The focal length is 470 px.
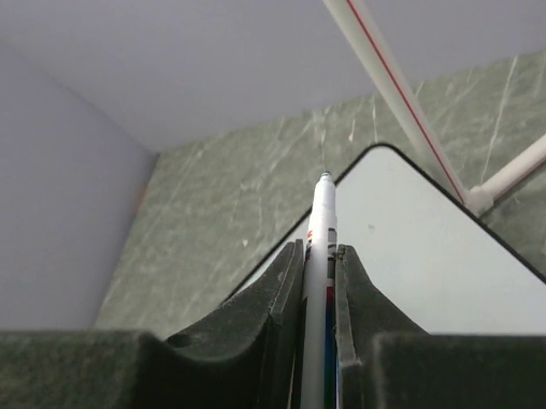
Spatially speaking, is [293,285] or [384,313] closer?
[384,313]

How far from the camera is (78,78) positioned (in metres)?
0.97

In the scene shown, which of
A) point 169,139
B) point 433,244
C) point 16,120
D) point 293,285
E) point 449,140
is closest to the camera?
point 293,285

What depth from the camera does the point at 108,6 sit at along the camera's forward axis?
78.1 cm

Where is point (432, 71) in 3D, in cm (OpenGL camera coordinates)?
(26.3, 22.0, -73.6)

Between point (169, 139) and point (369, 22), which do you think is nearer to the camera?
point (369, 22)

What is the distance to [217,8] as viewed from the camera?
2.391 feet

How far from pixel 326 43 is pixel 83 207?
0.59m

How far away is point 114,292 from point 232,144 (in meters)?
0.37

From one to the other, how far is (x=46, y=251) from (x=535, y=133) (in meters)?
0.86

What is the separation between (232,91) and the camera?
2.933ft

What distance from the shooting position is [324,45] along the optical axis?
74.5 cm

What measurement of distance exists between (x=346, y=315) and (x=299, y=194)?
0.70 m

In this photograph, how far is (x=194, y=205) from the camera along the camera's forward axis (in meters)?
0.94

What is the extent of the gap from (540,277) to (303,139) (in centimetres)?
50.9

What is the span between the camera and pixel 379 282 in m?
0.47

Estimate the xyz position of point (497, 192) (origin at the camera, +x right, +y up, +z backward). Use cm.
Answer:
(28.4, 1.5, -55.9)

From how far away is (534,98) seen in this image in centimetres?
61.2

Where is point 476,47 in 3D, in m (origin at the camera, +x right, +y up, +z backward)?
(0.312, 0.241, -0.675)

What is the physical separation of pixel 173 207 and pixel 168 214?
0.66 inches

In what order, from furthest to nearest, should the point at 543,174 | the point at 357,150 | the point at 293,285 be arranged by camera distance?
the point at 357,150
the point at 543,174
the point at 293,285

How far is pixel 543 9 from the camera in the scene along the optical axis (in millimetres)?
588

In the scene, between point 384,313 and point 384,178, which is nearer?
point 384,313
